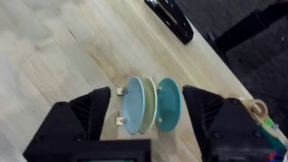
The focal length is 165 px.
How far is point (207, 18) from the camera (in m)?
1.657
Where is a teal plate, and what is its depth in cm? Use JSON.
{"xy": [168, 103], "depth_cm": 34.9}
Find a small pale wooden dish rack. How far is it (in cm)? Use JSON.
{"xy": [119, 121], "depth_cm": 37.7}
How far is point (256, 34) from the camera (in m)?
1.196
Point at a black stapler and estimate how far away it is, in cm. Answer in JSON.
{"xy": [170, 19], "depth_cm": 48.5}
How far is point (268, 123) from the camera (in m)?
0.492
